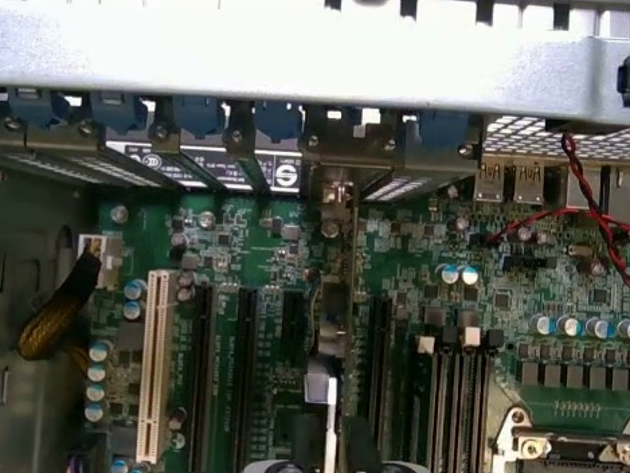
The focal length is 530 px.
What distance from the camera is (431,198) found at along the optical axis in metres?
0.25

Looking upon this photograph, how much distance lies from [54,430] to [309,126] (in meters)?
0.18

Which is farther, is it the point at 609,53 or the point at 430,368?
the point at 430,368

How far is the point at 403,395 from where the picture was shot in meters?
0.25

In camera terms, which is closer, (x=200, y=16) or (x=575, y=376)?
(x=200, y=16)

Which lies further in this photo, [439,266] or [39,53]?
[439,266]

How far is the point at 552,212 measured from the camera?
0.21 meters

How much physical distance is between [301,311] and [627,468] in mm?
168

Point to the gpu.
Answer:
(327, 347)

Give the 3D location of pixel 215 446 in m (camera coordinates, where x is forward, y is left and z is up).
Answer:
(0.246, 0.047, -0.099)

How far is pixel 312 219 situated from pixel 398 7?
12.2cm

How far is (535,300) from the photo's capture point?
254 mm

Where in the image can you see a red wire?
(610, 238)

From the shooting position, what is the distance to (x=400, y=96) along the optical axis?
101 millimetres

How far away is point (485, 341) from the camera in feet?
0.78

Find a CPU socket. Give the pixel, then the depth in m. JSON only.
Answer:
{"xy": [576, 461], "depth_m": 0.250}

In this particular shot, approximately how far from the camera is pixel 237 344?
0.810 ft

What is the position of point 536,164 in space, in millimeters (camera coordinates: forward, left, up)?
(233, -96, 31)

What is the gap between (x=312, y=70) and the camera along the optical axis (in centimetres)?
10.1

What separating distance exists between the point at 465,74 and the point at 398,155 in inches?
1.67
